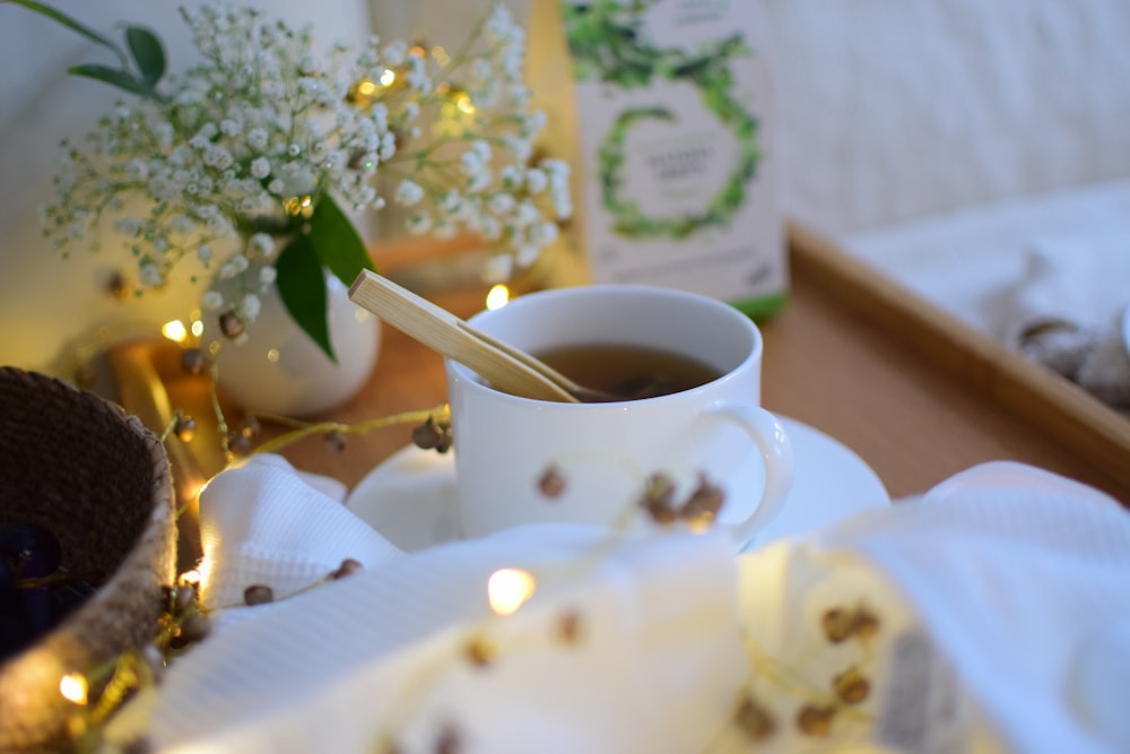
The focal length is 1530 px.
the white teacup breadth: 3.3 inches
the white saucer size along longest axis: 6.3 inches
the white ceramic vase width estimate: 2.2 inches
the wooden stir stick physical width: 0.4 inches
